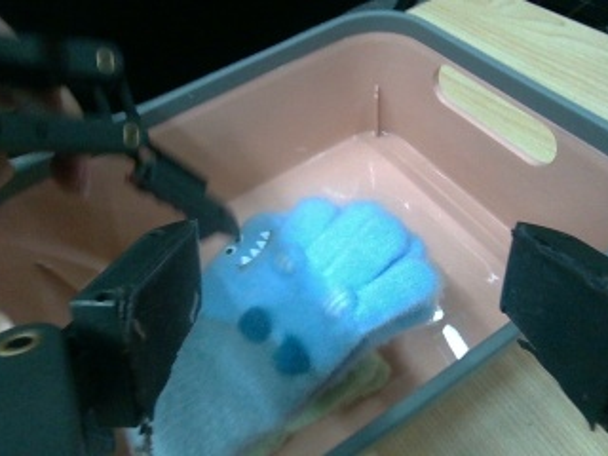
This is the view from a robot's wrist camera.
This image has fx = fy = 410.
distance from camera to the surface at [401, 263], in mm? Its depth is about 162 millimeters.
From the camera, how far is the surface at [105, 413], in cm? Estimated at 6.6 centimeters.
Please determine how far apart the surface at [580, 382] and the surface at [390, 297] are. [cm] Close to 8.5 centimeters.
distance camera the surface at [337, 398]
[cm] About 17.4 centimeters from the camera.
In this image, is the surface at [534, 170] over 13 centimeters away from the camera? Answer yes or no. Yes
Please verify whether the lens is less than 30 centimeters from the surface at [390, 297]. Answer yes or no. Yes
